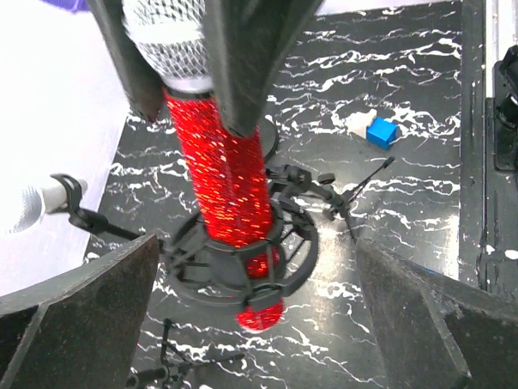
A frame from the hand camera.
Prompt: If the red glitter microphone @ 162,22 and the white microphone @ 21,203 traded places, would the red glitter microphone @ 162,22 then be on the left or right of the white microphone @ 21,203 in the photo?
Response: Left

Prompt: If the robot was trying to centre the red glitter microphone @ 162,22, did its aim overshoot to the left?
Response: No

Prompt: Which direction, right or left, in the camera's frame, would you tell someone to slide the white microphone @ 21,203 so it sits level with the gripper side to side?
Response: Right

